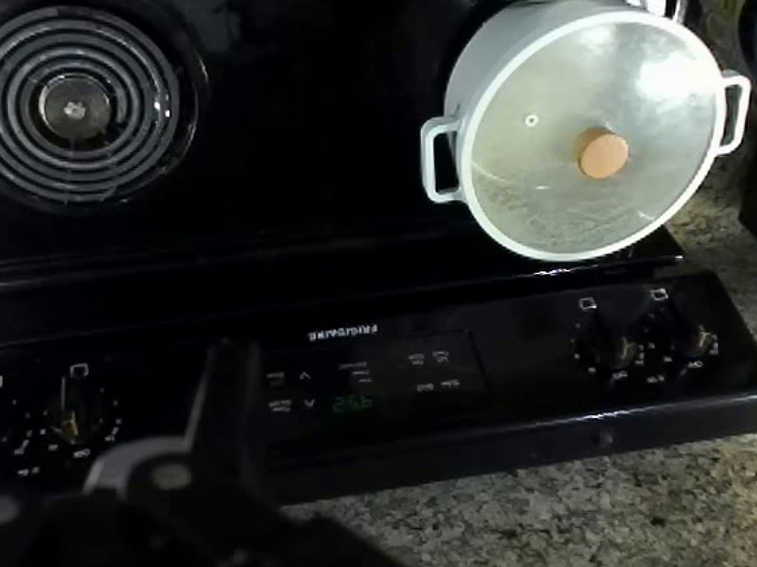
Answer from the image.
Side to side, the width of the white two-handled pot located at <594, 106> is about 24.1 cm.
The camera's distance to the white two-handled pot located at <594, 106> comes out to 86.3 cm.
